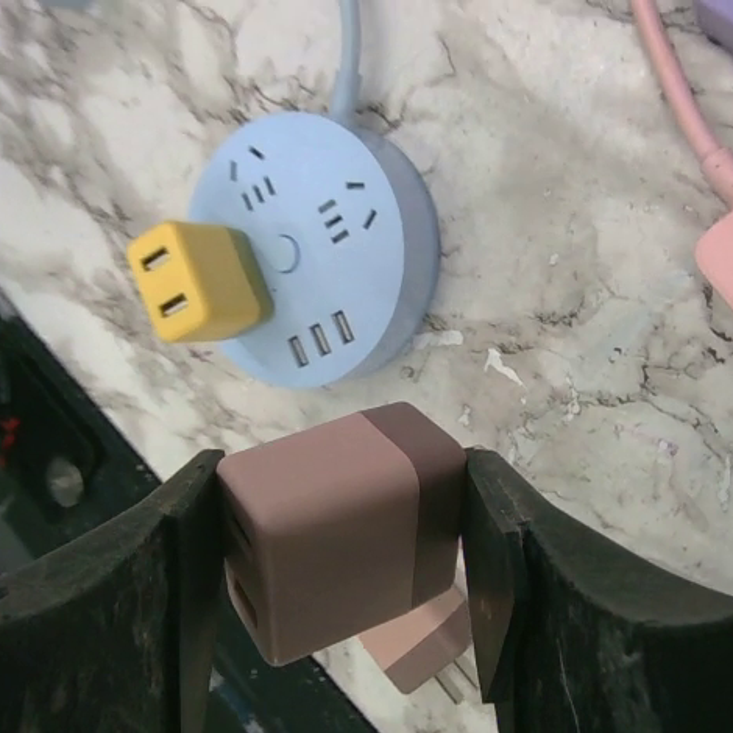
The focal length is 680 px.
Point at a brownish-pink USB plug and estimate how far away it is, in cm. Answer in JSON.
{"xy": [345, 492], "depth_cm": 12.1}
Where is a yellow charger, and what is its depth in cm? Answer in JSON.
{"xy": [189, 258], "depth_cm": 23.6}
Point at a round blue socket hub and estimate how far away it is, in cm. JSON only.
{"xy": [309, 183], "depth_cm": 25.6}
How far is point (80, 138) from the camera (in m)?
0.356
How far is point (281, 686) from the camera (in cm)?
34.3
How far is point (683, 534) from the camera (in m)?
0.236
